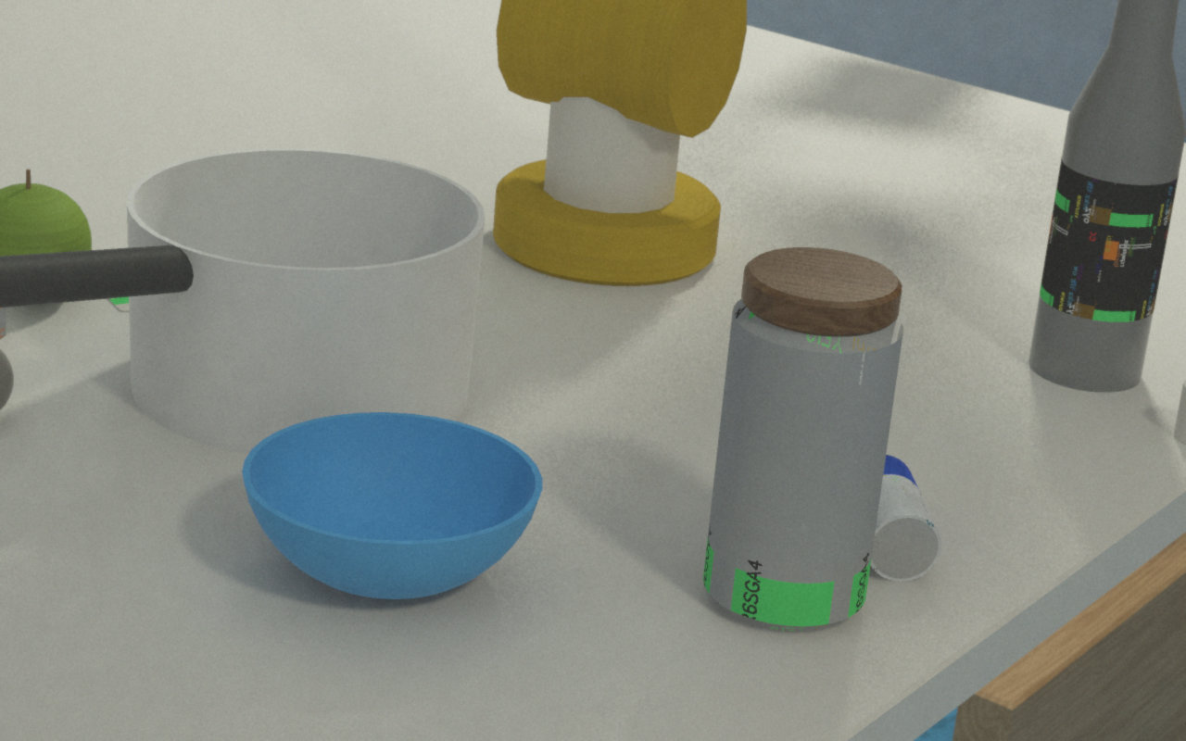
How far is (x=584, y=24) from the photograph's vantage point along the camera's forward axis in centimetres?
133.8

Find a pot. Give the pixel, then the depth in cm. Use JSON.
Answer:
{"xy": [276, 323], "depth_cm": 111.2}

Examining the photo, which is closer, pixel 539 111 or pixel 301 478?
pixel 301 478

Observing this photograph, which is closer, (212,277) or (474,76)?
(212,277)

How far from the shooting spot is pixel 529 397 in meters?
1.23

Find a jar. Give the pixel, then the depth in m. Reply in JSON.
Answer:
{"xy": [803, 437], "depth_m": 0.986}

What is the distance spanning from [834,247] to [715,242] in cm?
8.7

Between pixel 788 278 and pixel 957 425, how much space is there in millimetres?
278

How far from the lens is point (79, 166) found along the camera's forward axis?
1488 mm

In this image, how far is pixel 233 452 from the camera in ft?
3.75

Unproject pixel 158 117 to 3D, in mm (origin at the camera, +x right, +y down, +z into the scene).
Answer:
(-280, -163, 1587)

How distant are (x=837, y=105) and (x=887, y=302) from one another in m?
0.78

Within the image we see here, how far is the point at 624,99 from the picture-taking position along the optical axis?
4.416 ft

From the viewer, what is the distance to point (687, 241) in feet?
4.53

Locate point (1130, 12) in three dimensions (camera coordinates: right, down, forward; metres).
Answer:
(0.269, -0.179, 1.231)

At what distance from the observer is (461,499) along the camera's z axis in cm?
107.9

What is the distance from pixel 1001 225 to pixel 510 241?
0.33m

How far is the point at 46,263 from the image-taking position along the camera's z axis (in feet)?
3.44
